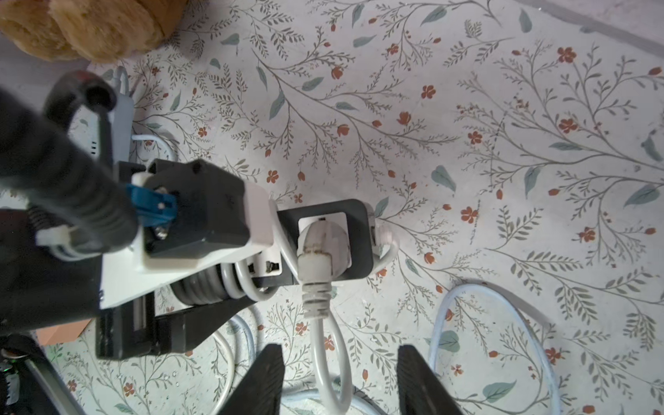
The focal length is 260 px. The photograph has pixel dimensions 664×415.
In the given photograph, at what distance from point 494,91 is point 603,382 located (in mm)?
286

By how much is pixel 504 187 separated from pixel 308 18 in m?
0.325

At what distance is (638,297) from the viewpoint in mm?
232

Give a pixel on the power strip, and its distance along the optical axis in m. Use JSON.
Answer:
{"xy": [357, 226], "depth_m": 0.162}

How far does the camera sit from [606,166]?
0.836 ft

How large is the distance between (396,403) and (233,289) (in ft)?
0.692

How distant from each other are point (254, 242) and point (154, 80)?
434 millimetres

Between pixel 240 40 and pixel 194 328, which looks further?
pixel 240 40

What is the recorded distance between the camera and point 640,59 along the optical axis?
0.863ft

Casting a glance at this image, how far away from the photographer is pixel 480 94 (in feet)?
0.970

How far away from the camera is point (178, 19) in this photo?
1.319 ft

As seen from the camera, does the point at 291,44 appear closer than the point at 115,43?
No

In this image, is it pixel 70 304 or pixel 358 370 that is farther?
pixel 358 370

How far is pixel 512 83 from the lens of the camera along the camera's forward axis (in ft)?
0.950

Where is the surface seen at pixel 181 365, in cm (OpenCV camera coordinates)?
(-18.8, 18.5, 32.8)

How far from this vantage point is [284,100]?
0.355m

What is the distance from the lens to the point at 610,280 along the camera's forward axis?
239mm

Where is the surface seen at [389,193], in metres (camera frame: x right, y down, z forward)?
(0.068, -0.015, 0.302)
